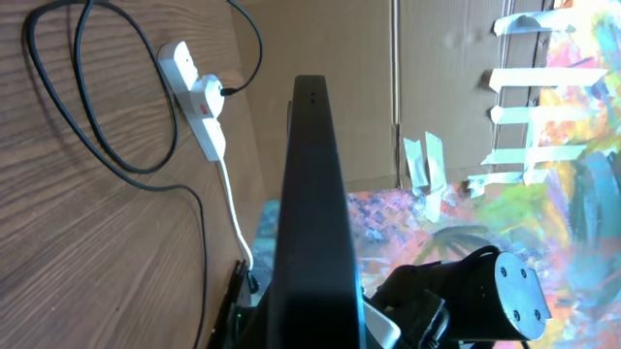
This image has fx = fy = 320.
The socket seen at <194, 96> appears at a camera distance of 18.0 inches.
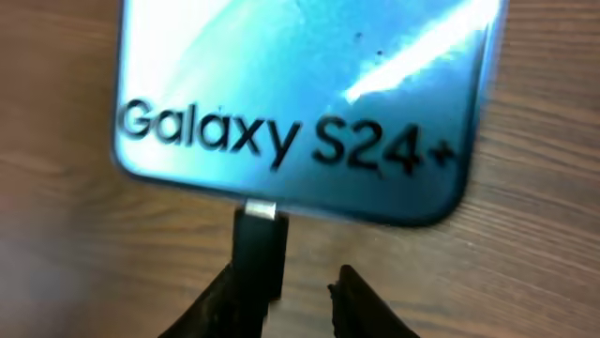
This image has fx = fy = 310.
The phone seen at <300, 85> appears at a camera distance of 2.1 inches.
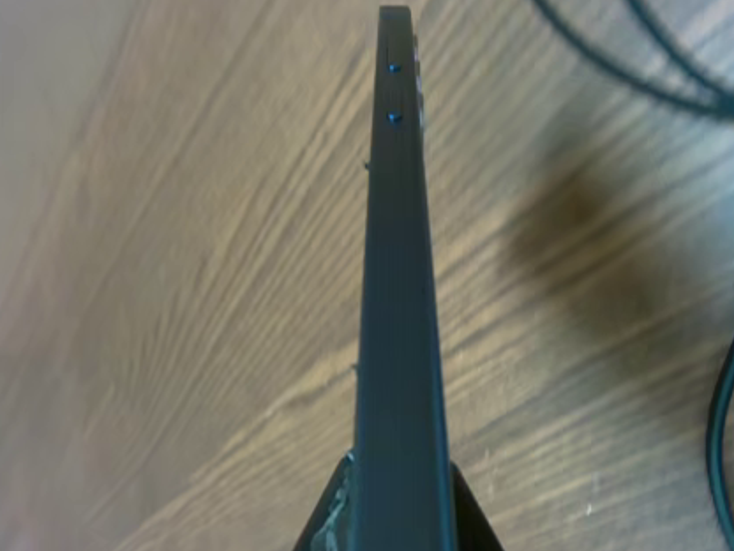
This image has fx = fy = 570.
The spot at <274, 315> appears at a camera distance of 13.4 inches.
